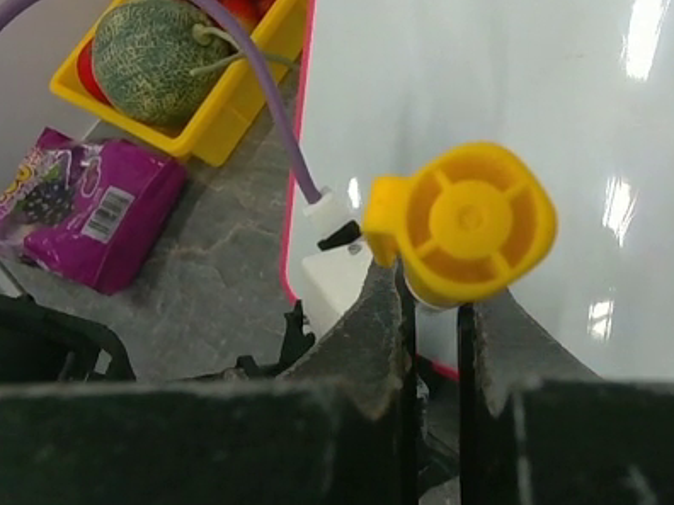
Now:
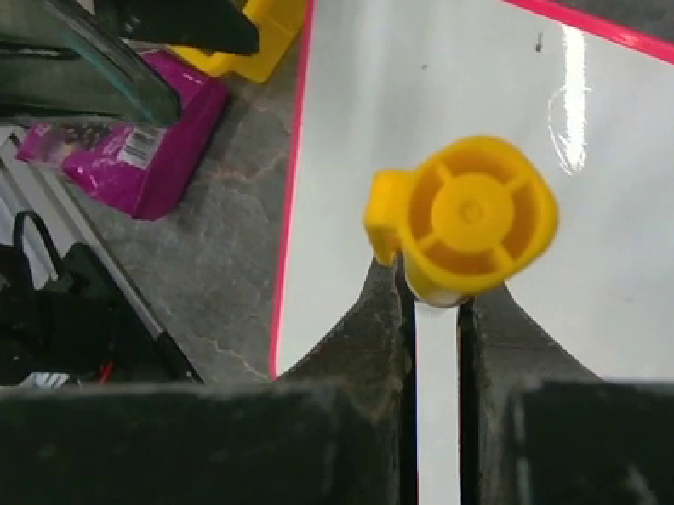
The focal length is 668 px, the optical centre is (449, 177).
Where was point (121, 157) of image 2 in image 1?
[85, 231]
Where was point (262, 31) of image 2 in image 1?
[222, 118]
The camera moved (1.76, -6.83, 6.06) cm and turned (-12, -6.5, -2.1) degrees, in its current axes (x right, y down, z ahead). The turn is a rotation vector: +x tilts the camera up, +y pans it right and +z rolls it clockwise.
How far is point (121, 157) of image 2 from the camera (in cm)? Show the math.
Match in image 1: (85, 231)
Lens distortion: small
Corrected for the turn = (85, 231) rotated by (12, 6.5, 2.1) degrees = (177, 80)
Shift in y = 80 - 157 = -77 px
Pixels from centre = 80 - 177 = -97 px
Depth = (focal length × move down - pixels from centre × move ahead) / shift = (668 × (-6.83) - (-97) × 6.06) / (-77) = (-4562.44 - (-587.82)) / (-77) = -3974.62 / (-77) = 51.6 cm
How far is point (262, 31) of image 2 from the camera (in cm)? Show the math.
Match in image 1: (222, 118)
Lens distortion: small
Corrected for the turn = (222, 118) rotated by (12, 6.5, 2.1) degrees = (301, -31)
Shift in y = -31 - 31 = -62 px
Pixels from centre = -31 - 177 = -208 px
Depth = (focal length × move down - pixels from centre × move ahead) / shift = (668 × (-6.83) - (-208) × 6.06) / (-62) = (-4562.44 - (-1260.48)) / (-62) = -3301.96 / (-62) = 53.3 cm
